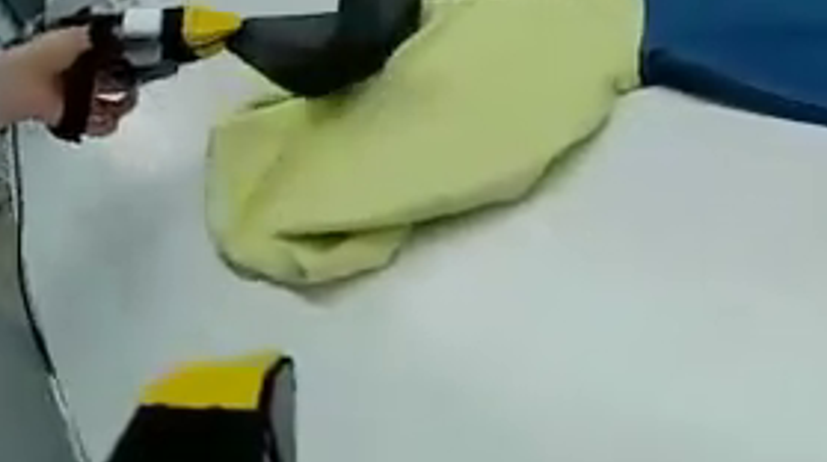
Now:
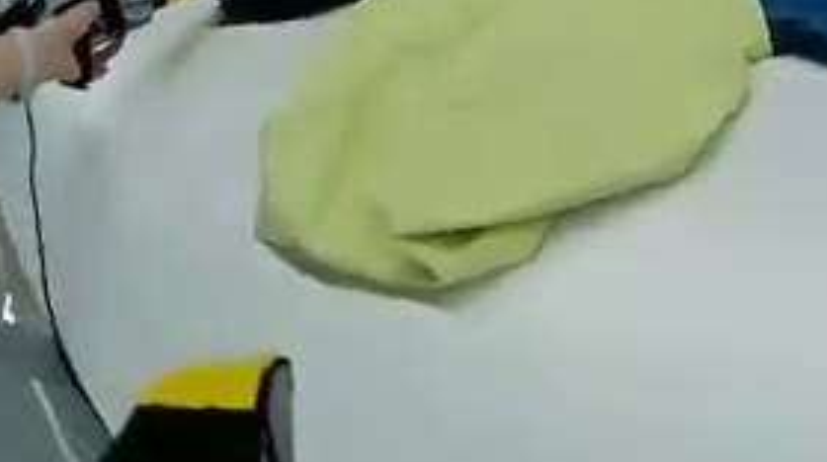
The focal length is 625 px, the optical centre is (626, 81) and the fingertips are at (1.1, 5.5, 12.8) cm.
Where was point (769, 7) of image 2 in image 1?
[647, 40]
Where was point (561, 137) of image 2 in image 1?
[433, 158]
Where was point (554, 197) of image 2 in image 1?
[412, 209]
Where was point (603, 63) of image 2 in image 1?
[489, 95]
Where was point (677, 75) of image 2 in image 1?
[550, 105]
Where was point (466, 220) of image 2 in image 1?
[338, 223]
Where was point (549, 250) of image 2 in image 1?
[406, 259]
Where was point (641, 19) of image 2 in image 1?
[535, 55]
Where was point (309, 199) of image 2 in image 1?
[239, 204]
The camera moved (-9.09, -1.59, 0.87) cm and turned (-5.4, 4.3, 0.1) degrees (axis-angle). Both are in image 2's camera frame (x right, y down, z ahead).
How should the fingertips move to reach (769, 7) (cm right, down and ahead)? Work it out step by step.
Same point in image 1: (647, 40)
Lens distortion: small
Corrected for the turn = (647, 40) rotated by (5.4, -4.3, -0.1) degrees = (600, -20)
Parallax in x = 600 − 769 = -169 px
Pixels from centre = 600 − 626 = -26 px
Depth = (focal length × move right − pixels from centre × move ahead) / parallax = (625 × (-9.09) − (-26) × 0.87) / (-169) = (-5681.25 − (-22.62)) / (-169) = -5658.63 / (-169) = 33.5 cm
Right of the camera ≈ 7.8 cm
Down from the camera ≈ -4.1 cm
From the fingertips = (right, down, depth) − fingertips = (7.8, -4.1, 33.5) − (1.1, 5.5, 12.8) = (6.7, -9.6, 20.7) cm
Would the fingertips close on that exact spot? no
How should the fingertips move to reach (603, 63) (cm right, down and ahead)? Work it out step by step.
Same point in image 1: (489, 95)
Lens distortion: small
Corrected for the turn = (489, 95) rotated by (5.4, -4.3, -0.1) degrees = (438, 36)
Parallax in x = 438 − 603 = -165 px
Pixels from centre = 438 − 626 = -188 px
Depth = (focal length × move right − pixels from centre × move ahead) / parallax = (625 × (-9.09) − (-188) × 0.87) / (-165) = (-5681.25 − (-163.56)) / (-165) = -5517.69 / (-165) = 33.4 cm
Right of the camera = (x − centre x) × depth / focal length = (603 − 626) × 33.4 / 625 = -1.2 cm
Down from the camera = (y − centre y) × depth / focal length = (63 − 81) × 33.4 / 625 = -1.0 cm
From the fingertips = (right, down, depth) − fingertips = (-1.2, -1.0, 33.4) − (1.1, 5.5, 12.8) = (-2.3, -6.5, 20.6) cm
Would the fingertips close on that exact spot? no
